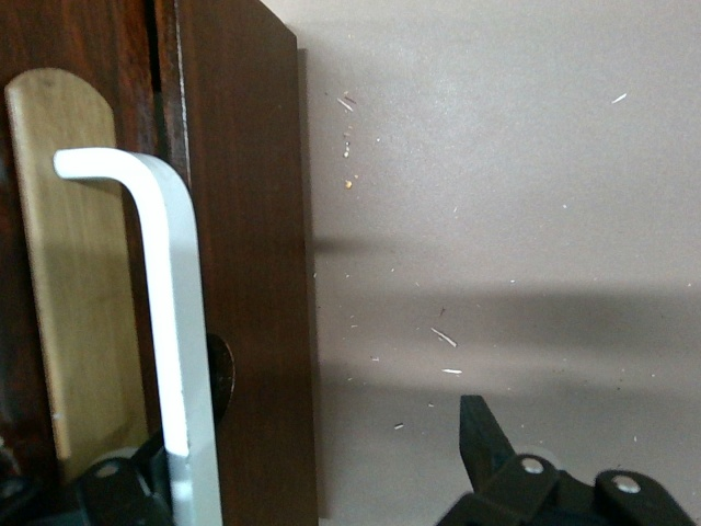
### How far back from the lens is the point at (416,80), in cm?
Looks like 23.0 cm.

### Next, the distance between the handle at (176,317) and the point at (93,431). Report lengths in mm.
Looks like 45 mm.

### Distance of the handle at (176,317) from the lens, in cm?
Roughly 10.9 cm from the viewpoint.

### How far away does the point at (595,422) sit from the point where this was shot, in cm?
The camera is 23.1 cm from the point at (595,422).

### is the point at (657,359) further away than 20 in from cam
No

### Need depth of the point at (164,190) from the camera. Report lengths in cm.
Its depth is about 10.6 cm.

